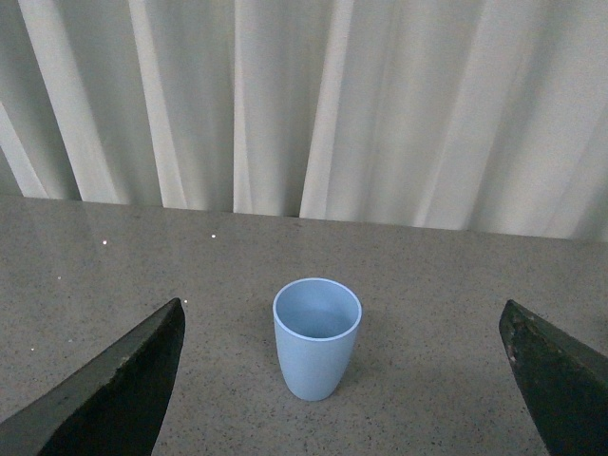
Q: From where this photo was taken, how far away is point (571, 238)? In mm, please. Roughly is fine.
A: The camera's distance to point (571, 238) comes out to 646 millimeters.
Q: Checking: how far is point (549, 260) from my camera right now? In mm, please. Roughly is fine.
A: Point (549, 260) lies at roughly 589 millimeters from the camera.
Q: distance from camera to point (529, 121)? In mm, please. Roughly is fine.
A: In camera coordinates, point (529, 121) has a depth of 558 millimeters.
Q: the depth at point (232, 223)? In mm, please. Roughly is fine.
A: The camera is separated from point (232, 223) by 647 millimeters.
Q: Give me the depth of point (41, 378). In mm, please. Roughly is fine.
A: The camera's distance to point (41, 378) comes out to 381 millimeters.
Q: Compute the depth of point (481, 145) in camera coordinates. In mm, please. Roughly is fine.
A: In camera coordinates, point (481, 145) has a depth of 574 millimeters.
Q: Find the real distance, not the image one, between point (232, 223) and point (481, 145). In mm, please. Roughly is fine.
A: Going straight from point (232, 223) to point (481, 145) covers 415 millimeters.
